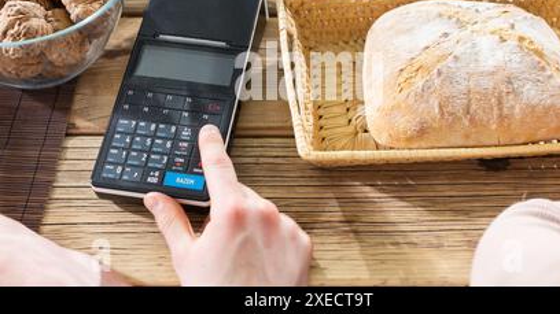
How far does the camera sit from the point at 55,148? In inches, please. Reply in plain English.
Around 35.4 in.
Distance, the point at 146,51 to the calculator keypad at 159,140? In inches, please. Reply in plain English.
approx 3.9 in
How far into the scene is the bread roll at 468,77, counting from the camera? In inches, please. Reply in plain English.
The camera is 33.8 in from the bread roll at 468,77.
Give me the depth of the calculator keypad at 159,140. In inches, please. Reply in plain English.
Maybe 34.0 in.
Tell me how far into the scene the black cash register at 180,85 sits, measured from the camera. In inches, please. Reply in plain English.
The black cash register at 180,85 sits about 35.3 in away.
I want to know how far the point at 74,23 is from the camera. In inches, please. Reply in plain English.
34.9 in.
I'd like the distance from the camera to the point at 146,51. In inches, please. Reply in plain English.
That's 36.3 in.
